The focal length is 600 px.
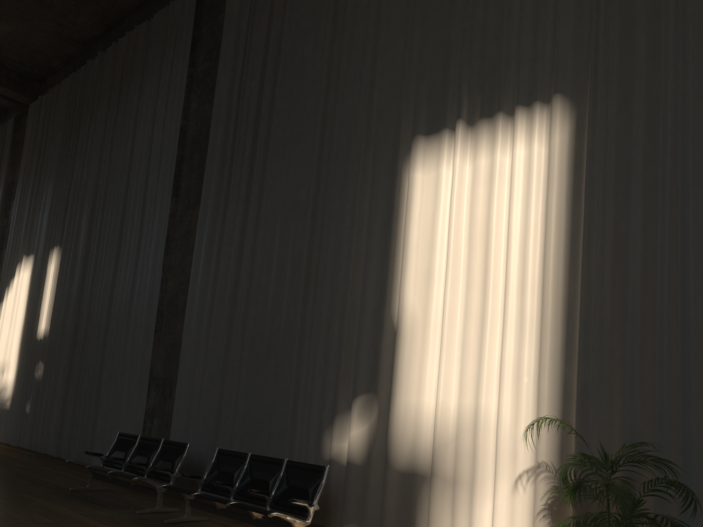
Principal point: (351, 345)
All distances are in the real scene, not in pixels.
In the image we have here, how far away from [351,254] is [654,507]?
4058mm

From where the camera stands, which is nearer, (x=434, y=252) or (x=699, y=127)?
(x=699, y=127)

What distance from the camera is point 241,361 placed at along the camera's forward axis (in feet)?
26.8

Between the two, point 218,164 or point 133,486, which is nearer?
point 133,486

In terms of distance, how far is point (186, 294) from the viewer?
31.7 feet

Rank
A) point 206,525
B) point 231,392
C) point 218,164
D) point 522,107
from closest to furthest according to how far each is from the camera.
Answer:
1. point 522,107
2. point 206,525
3. point 231,392
4. point 218,164

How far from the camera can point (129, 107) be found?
11676 millimetres

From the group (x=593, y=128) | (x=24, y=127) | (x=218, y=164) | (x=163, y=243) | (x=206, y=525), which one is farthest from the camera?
(x=24, y=127)

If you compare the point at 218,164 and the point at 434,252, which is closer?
the point at 434,252

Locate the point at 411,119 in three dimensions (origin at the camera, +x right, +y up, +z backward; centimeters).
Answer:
(68, 256, -684)

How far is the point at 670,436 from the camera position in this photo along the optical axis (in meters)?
4.55

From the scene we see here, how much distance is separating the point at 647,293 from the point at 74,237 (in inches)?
444

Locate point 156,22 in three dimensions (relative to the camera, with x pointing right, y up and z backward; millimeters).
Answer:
(-3727, 6161, -11512)

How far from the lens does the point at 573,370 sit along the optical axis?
202 inches

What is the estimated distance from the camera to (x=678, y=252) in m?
4.66

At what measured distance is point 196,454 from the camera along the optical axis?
28.1 feet

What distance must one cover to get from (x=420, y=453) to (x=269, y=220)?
400cm

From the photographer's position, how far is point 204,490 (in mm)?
6796

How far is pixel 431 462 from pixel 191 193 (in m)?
6.45

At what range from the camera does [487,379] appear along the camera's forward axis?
564 cm

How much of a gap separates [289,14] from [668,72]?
5.66m

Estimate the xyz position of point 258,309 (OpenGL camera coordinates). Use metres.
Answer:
(-1.25, 0.47, -8.12)

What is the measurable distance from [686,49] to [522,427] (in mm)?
3393
